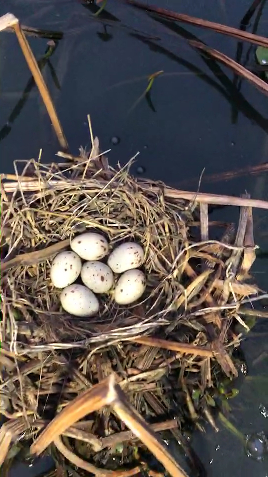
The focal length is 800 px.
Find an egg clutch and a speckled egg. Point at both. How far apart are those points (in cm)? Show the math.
Egg clutch: pixel (98, 274), depth ≈ 86.6 cm
Speckled egg: pixel (79, 300), depth ≈ 84.3 cm
Gap across the image ≈ 3.3 cm
Depth gap = 86.6 − 84.3 = 2.3 cm
Distance = √(gap across the image² + depth gap²) = √(3.3² + 2.3²) = 4.0 cm
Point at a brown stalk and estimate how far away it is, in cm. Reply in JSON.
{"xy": [174, 346], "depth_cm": 78.1}
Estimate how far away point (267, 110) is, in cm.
94.4
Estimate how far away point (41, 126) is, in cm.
92.8
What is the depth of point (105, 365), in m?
0.781
